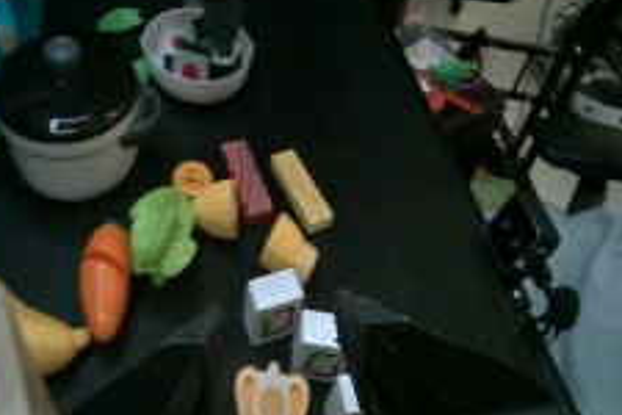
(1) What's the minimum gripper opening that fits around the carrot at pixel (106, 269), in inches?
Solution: 1.3 inches.
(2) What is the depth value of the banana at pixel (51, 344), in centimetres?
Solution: 27.6 centimetres.
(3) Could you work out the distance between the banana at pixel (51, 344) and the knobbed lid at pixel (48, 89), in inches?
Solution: 6.0 inches.
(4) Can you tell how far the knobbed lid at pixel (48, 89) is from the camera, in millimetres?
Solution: 331 millimetres.
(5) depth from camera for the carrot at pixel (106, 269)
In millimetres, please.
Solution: 307 millimetres.
